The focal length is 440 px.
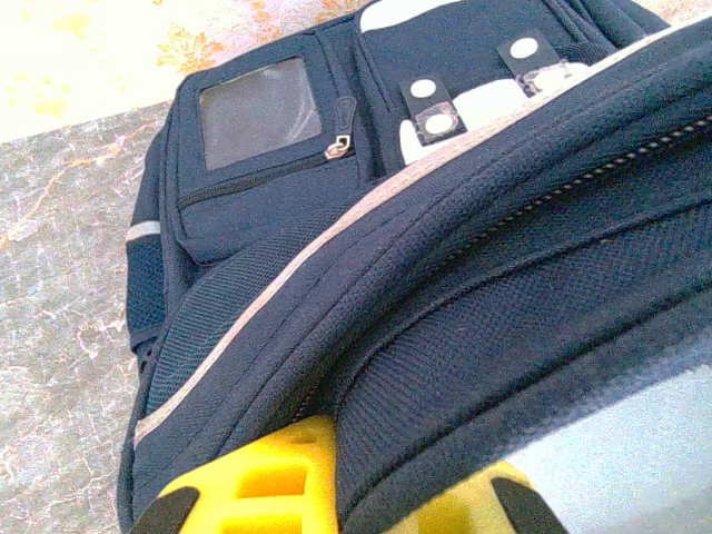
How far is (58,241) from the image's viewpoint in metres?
0.357

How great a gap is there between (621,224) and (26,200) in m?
0.460

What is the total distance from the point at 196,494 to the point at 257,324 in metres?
0.032

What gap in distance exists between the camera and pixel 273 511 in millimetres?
59

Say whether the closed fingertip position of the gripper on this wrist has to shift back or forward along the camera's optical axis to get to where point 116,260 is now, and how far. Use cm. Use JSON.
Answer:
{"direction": "forward", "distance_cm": 24.6}

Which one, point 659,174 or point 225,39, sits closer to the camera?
point 659,174

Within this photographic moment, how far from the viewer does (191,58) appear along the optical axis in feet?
1.243

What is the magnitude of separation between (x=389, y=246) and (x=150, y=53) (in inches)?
15.28

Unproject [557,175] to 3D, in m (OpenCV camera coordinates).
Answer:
(0.033, -0.015, 0.069)

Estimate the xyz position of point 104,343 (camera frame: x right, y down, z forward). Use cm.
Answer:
(-17.7, 5.4, 31.1)

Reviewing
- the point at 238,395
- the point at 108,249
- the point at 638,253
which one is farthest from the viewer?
the point at 108,249

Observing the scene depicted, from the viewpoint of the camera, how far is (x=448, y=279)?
72 millimetres

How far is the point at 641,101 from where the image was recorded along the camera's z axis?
0.208 feet

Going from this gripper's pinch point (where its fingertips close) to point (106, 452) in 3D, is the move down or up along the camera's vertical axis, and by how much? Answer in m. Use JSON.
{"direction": "down", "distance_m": 0.084}

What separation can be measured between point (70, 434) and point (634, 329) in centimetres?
33.8

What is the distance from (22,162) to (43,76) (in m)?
0.085

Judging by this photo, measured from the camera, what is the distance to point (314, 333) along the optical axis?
7.5 centimetres

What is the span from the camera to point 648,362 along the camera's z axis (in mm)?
47

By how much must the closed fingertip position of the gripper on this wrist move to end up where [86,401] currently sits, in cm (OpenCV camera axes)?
(-18.1, 5.6, 20.1)

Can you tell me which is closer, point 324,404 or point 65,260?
point 324,404

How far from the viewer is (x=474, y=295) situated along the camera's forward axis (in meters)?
0.067

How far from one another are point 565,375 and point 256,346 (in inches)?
2.13

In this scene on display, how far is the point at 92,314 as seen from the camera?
32.3cm

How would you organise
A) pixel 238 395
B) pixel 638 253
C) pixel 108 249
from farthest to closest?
pixel 108 249 → pixel 238 395 → pixel 638 253

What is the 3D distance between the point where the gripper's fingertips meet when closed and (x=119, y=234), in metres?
0.324

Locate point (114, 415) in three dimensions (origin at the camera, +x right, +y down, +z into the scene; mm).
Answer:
(-157, 98, 288)
